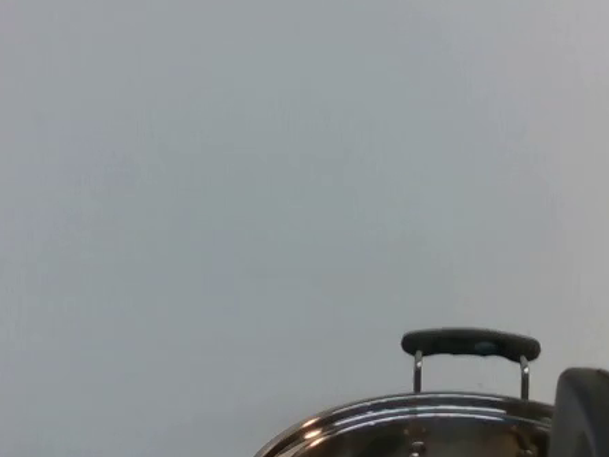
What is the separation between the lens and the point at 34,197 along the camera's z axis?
0.543 meters

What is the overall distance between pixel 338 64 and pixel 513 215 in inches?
6.99

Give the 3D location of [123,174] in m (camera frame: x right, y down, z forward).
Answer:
(-0.121, -0.036, 0.550)

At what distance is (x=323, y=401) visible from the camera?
63.6cm

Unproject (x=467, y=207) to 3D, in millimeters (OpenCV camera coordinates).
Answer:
(119, -16, 607)

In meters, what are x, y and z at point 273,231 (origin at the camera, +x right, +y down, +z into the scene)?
(-0.022, 0.002, 0.584)

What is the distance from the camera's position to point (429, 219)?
1.983 feet

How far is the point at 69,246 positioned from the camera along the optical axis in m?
0.558

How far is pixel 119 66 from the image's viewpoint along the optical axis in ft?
1.736

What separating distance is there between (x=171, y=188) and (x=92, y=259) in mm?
73

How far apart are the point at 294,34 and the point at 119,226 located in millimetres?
175

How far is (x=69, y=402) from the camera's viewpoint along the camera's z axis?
23.36 inches

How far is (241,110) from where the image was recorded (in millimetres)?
552

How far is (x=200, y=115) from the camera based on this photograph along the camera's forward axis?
54.8cm

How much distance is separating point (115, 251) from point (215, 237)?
0.069m

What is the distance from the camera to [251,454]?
63.9 cm

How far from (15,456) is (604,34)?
1.673ft

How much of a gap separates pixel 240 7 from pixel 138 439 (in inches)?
12.67
